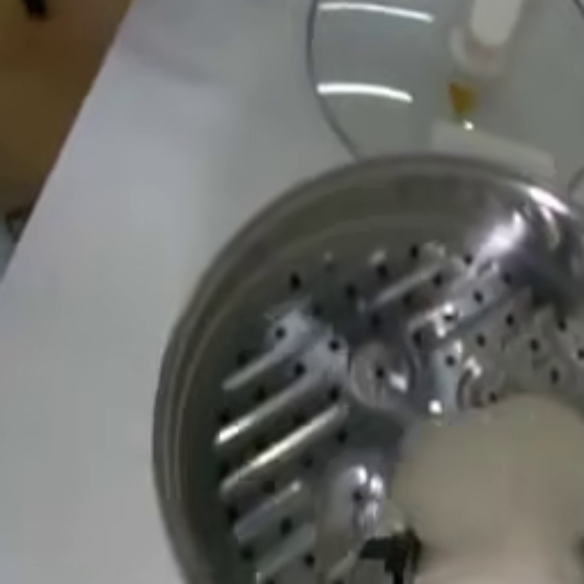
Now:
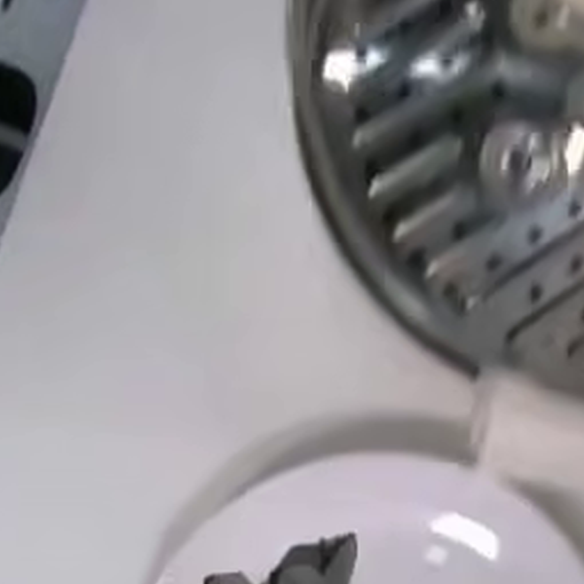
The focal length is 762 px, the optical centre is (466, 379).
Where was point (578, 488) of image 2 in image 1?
out of view
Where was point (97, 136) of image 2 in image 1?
out of view
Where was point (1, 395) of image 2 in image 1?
out of view
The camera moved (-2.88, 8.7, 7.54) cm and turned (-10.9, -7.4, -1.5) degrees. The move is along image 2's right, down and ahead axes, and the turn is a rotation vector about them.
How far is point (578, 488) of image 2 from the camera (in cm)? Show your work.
Same point in image 1: out of view, so can't triangulate
Depth by eye ≈ 52.2 cm
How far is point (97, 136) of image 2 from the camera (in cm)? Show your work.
Same point in image 1: out of view, so can't triangulate
Depth by eye ≈ 47.0 cm
